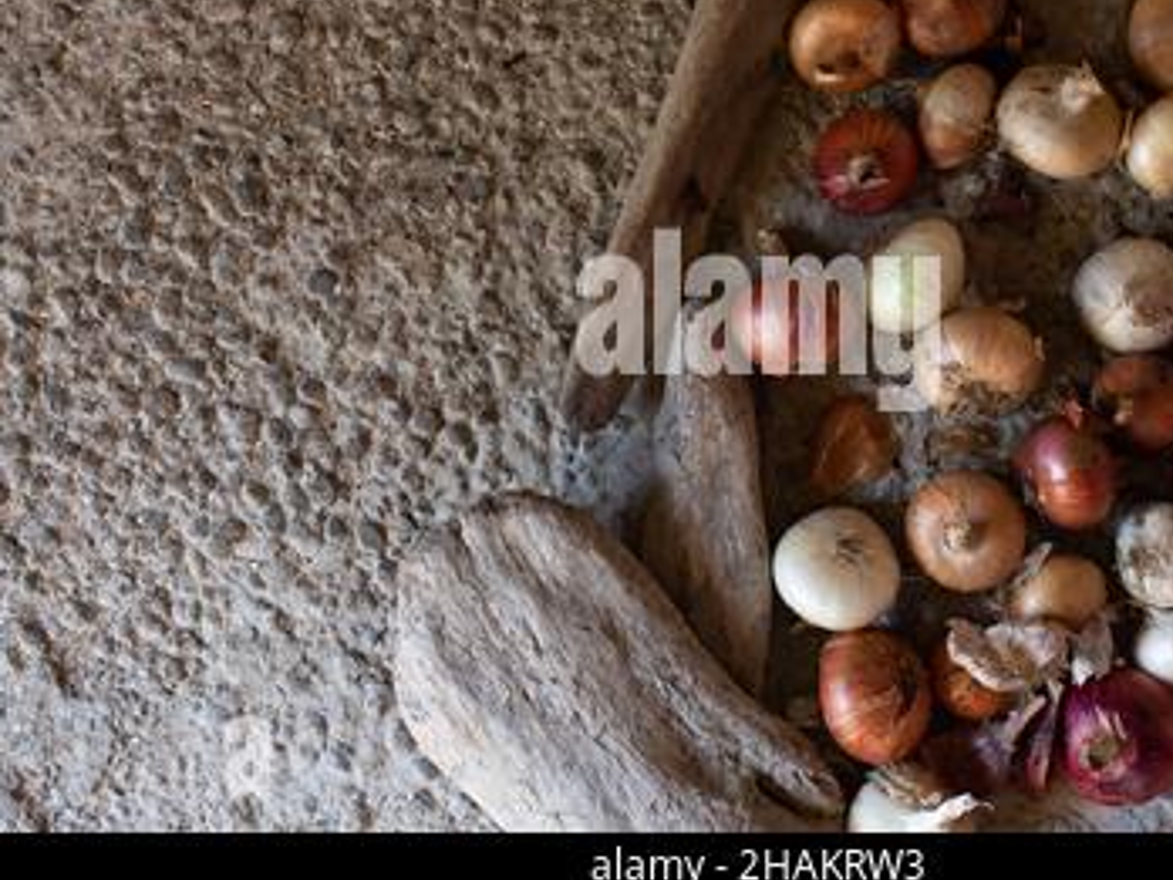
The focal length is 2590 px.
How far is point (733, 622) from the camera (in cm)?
131.5
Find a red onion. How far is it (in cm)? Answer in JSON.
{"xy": [1124, 740], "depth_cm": 127.5}
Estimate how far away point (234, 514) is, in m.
1.361
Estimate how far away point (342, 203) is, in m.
1.359
